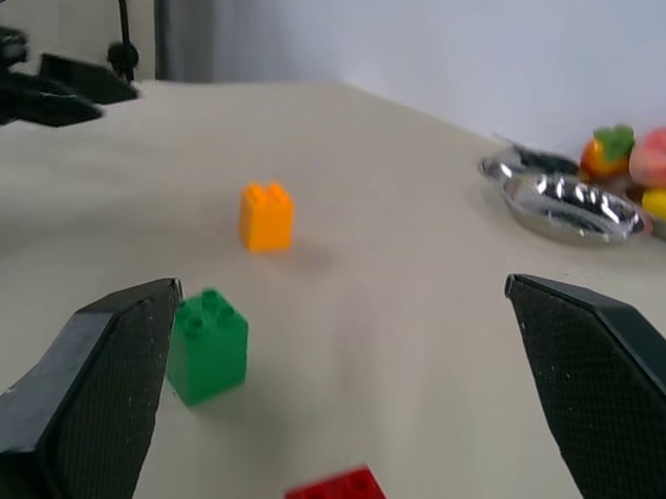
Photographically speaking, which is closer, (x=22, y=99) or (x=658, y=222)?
(x=22, y=99)

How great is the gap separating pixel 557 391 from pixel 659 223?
0.515 m

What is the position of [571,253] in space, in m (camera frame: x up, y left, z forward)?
(-0.004, -0.216, 0.437)

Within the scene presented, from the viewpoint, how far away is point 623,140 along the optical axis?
1.919 feet

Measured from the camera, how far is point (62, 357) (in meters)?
0.064

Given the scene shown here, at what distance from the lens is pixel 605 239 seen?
0.445 metres

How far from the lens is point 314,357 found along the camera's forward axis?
269 millimetres

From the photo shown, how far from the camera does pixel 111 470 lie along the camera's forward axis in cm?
6.7

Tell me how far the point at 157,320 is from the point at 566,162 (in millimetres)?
602

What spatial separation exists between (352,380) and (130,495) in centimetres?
19.1

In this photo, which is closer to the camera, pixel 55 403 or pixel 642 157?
pixel 55 403

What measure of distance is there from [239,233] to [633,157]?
478 millimetres

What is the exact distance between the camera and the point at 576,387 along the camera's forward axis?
0.256 ft

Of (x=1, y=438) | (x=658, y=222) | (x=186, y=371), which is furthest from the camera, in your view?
(x=658, y=222)

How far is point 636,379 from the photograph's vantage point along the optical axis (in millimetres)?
65

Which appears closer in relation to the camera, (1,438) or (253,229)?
(1,438)

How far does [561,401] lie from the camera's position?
8.3 centimetres

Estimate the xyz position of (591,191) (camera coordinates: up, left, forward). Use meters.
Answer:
(0.062, -0.276, 0.517)

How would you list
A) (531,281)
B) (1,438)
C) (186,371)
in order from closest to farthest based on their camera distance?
(1,438) → (531,281) → (186,371)

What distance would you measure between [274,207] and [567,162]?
0.417m

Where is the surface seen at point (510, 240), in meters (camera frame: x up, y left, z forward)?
(0.008, -0.163, 0.445)

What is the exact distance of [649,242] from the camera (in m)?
0.479
